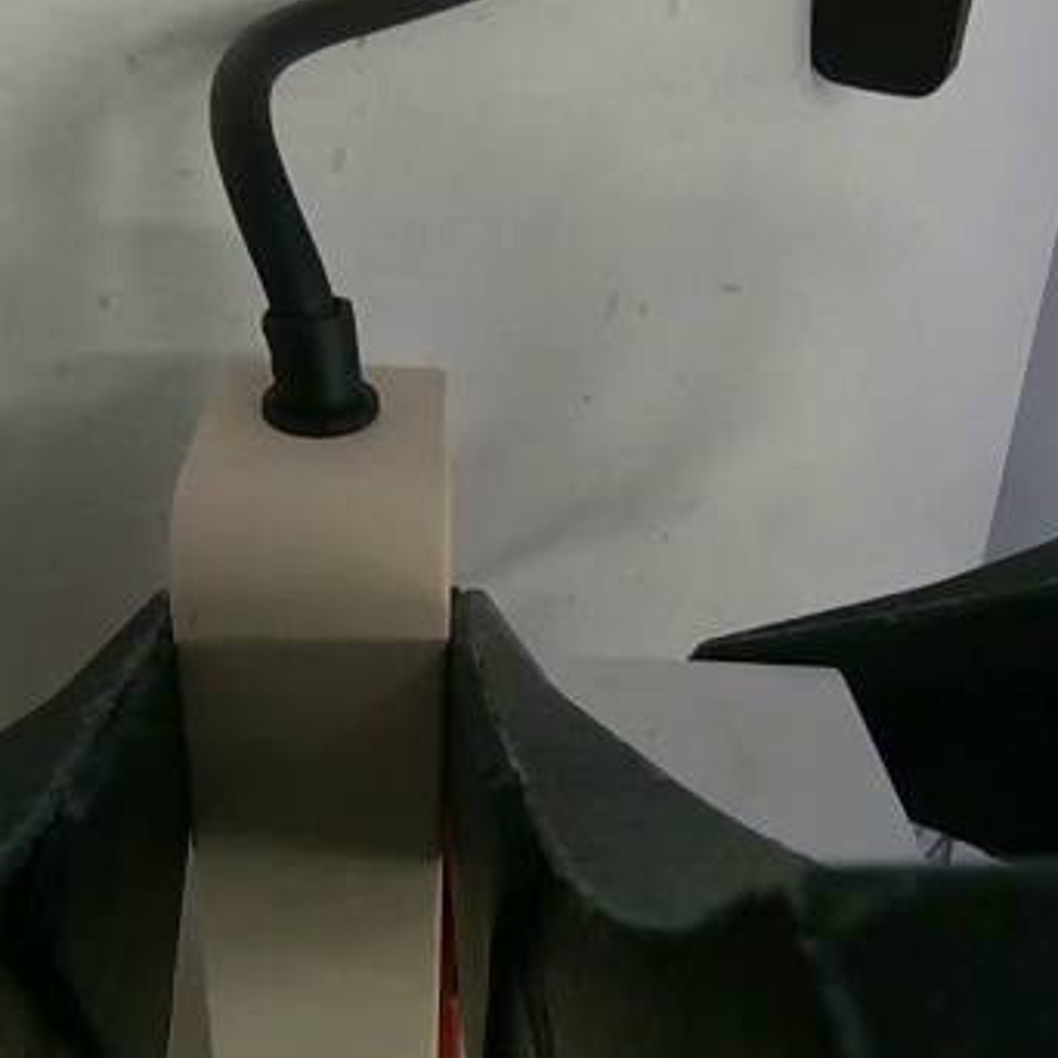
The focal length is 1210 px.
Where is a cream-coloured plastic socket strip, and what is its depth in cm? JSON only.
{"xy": [313, 549], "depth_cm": 11.9}
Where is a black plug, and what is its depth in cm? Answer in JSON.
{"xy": [889, 7], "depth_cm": 30.2}
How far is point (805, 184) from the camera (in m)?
0.331
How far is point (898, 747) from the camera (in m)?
0.190
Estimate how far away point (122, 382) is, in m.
0.161
